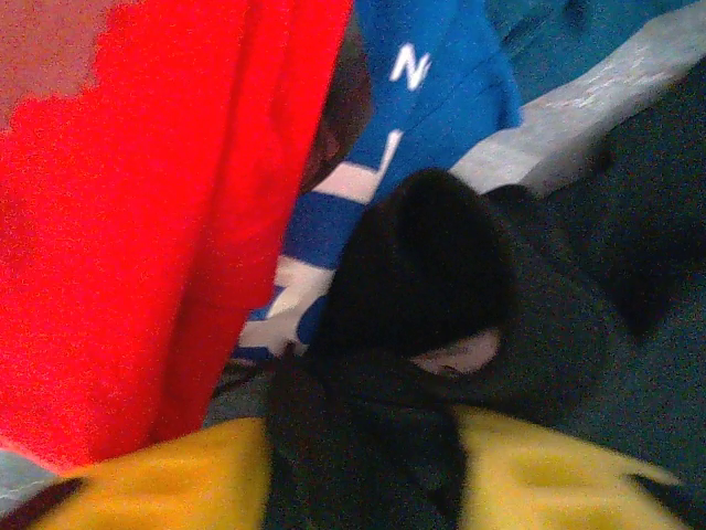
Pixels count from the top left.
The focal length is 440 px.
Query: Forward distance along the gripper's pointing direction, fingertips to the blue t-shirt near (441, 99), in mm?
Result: About 47 millimetres.
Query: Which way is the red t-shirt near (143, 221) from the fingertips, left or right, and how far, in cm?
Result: 3.0 centimetres to the left.
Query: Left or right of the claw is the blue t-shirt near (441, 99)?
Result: Right.
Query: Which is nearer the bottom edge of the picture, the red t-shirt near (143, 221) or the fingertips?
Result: The fingertips.
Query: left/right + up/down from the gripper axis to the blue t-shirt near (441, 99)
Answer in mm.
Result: 22 millimetres to the right, 62 millimetres up.
